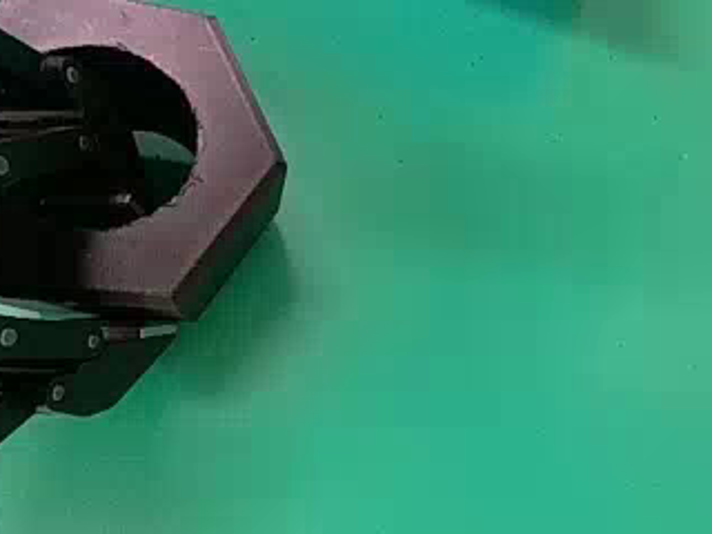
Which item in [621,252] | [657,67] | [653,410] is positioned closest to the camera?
[653,410]

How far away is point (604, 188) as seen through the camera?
24.0 cm

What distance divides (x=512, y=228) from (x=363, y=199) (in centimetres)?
7.2

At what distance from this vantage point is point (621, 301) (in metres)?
0.223

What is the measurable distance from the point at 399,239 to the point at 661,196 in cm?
14.8

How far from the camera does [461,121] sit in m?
0.235

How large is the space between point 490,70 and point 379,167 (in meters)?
0.088

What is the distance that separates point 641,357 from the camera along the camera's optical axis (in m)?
0.216

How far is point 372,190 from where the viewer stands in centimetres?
21.7

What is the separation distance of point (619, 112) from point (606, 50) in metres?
0.043

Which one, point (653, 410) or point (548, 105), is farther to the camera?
point (548, 105)

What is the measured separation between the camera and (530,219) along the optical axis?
22.7 centimetres

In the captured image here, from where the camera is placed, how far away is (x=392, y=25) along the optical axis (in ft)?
0.806

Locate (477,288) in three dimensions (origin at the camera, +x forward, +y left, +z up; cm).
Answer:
(21.4, -5.4, -0.9)

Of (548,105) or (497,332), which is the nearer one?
(497,332)

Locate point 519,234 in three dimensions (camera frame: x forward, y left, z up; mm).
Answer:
(224, -77, 15)

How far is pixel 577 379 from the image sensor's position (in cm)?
20.9

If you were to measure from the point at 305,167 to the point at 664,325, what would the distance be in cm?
18.3

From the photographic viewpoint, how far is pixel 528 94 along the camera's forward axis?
24.9 cm

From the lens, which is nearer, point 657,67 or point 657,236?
point 657,236

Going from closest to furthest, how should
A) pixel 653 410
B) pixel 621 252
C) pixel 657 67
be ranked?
pixel 653 410, pixel 621 252, pixel 657 67

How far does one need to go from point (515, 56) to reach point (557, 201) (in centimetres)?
8.5

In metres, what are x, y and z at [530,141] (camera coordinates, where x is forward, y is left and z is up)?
(0.240, -0.088, 0.063)
